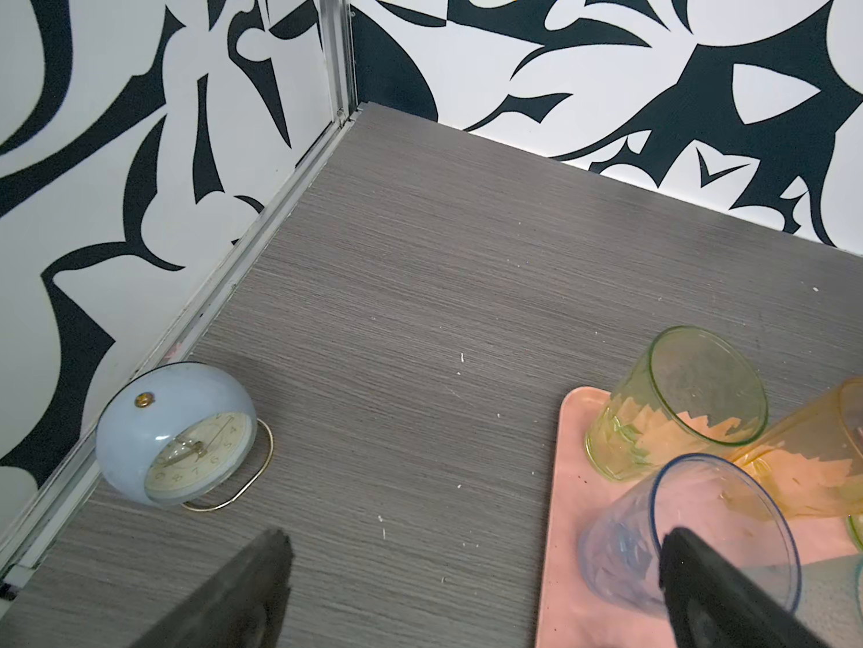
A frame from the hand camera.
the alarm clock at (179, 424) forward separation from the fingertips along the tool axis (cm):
13.4
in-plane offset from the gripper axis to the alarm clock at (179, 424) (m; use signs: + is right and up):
-0.181, -0.069
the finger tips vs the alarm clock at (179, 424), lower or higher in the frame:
lower
